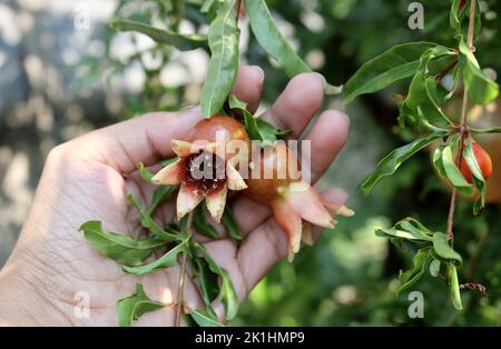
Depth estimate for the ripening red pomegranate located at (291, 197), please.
0.453 meters
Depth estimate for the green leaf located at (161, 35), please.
0.461 meters
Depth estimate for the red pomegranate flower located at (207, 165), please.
0.432 meters
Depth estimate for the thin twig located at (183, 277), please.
0.438 meters
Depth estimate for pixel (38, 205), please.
0.477 meters
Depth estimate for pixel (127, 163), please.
0.496 meters
